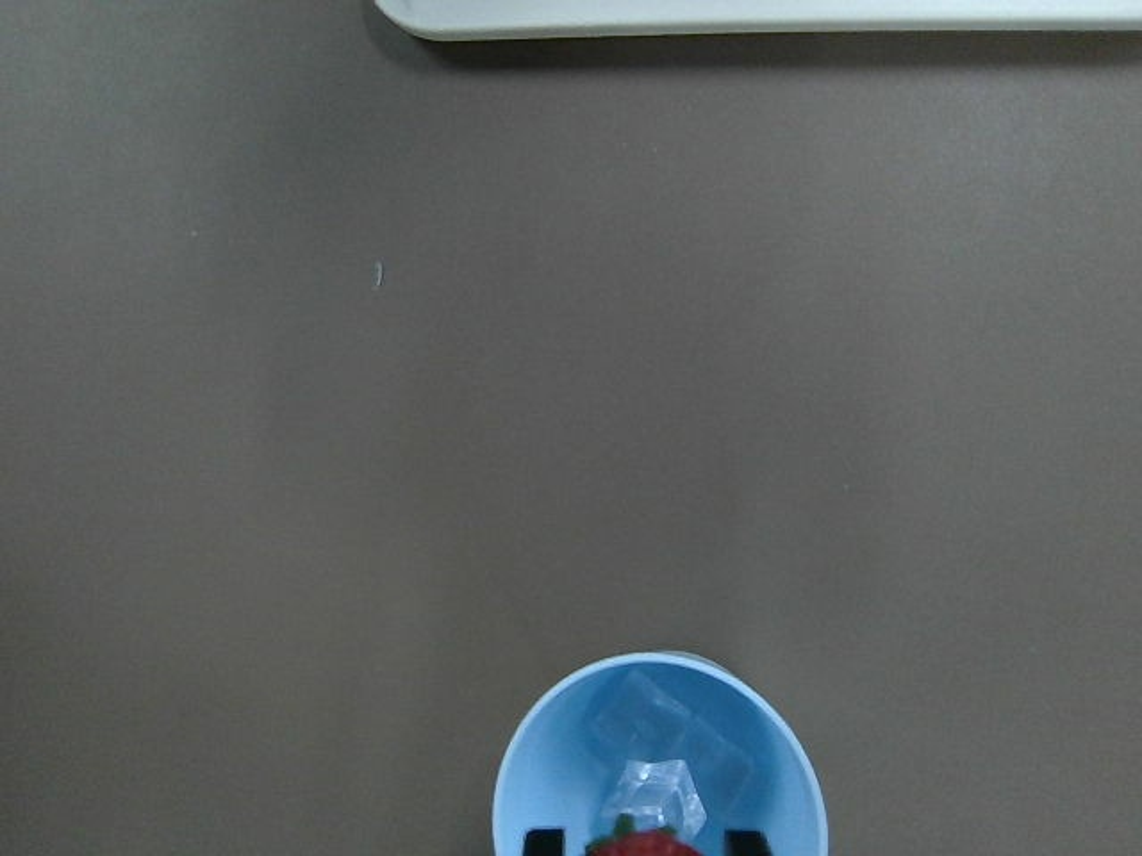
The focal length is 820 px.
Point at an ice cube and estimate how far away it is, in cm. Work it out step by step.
Position in the image: (652, 792)
Edges: (615, 788), (699, 803)
Size in pixels = sqrt((699 - 615)^2 + (803 - 788)^2) = 85 px
Physical size: about 2.7 cm
Distance from the camera = focal length * physical size / size in pixels = 820 * 2.7 / 85 = 26.0 cm
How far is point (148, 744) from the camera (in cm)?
30.2
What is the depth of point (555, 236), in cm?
30.0
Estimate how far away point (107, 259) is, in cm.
33.3
